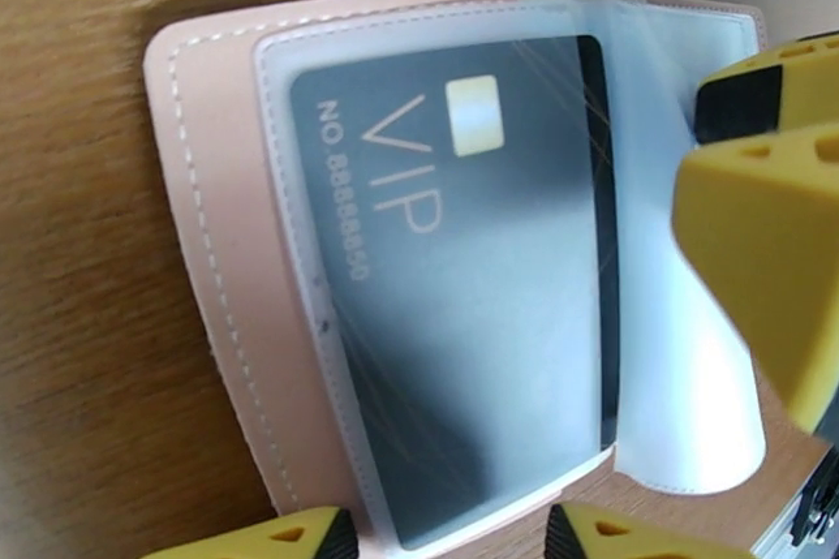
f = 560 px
Suppose a sheet of paper hides the photo's left half. Would most of the pale pink card holder at (219, 269) be hidden?
=> Yes
If the pale pink card holder at (219, 269) were shoved to the left across the picture, would it head toward the edge or the middle?
=> The edge
